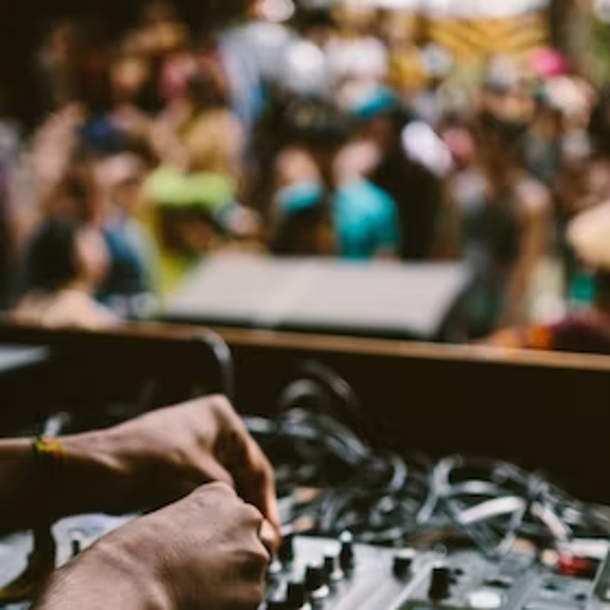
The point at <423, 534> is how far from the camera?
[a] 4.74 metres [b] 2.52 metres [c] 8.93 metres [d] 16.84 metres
[b] 2.52 metres
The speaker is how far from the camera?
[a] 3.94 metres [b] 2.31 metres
[a] 3.94 metres
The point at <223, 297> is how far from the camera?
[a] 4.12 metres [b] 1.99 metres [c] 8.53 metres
[a] 4.12 metres
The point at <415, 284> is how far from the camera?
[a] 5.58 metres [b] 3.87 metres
[b] 3.87 metres
